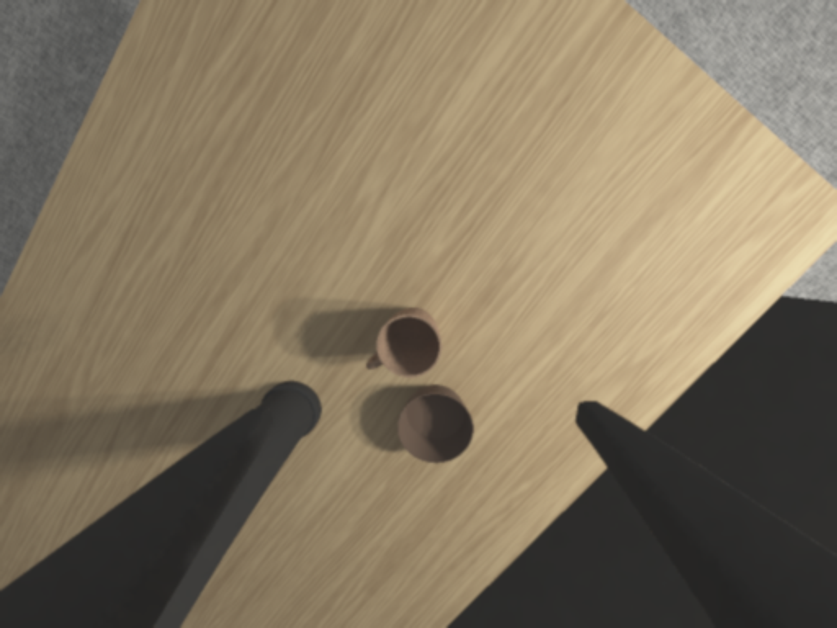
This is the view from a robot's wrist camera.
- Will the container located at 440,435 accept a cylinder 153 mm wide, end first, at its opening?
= no
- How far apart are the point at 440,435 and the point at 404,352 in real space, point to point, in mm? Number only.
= 150
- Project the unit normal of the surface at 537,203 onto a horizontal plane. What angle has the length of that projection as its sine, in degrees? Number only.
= 0
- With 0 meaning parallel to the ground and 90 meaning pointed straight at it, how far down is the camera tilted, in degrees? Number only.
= 79
